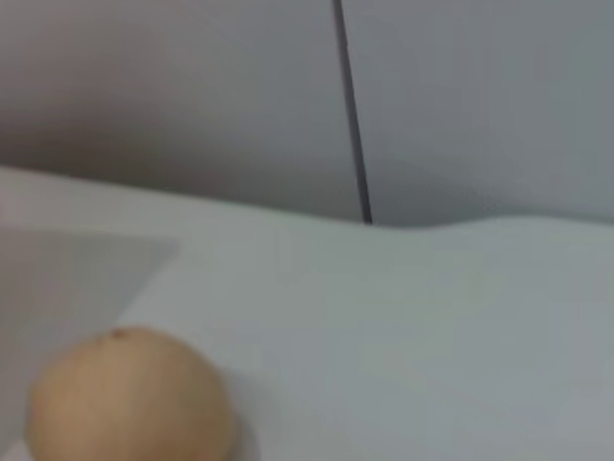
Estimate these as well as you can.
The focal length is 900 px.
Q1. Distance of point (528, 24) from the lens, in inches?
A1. 14.8 inches

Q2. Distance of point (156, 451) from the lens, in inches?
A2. 11.9 inches

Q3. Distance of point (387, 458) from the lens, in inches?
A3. 13.4 inches

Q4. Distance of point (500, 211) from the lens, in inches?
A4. 17.5 inches

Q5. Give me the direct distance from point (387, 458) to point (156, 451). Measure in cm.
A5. 9.1 centimetres

